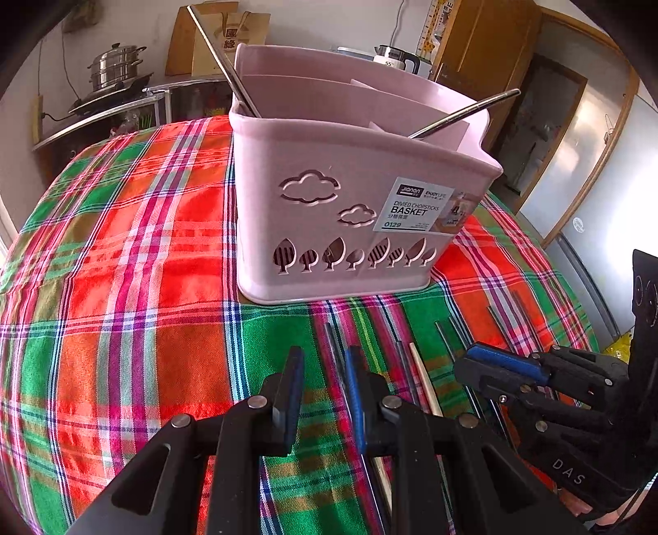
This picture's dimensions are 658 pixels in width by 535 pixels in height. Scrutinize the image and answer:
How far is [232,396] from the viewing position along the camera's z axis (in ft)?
0.377

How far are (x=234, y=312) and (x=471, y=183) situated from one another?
153 millimetres

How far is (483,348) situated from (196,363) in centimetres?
16.5

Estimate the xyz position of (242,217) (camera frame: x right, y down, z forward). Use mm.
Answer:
(-40, -34, 113)

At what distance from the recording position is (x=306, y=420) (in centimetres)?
11.6

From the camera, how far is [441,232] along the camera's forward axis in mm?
144

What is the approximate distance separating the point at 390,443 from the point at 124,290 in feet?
0.568

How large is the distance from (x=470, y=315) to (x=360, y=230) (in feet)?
0.408

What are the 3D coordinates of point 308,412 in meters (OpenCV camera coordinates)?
(-0.009, 0.064, 0.119)

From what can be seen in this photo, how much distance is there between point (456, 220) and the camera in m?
0.136

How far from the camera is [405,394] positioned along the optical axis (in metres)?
0.132

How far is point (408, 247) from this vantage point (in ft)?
0.491

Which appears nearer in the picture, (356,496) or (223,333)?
(356,496)

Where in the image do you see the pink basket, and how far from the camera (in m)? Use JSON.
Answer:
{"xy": [354, 214], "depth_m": 0.117}

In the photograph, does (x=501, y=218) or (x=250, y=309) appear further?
(x=501, y=218)

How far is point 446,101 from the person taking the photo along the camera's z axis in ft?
0.440

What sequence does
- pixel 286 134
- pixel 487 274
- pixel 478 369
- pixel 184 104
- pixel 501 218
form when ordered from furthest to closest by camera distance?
pixel 184 104 > pixel 501 218 > pixel 487 274 > pixel 478 369 > pixel 286 134

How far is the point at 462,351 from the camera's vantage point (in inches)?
6.25
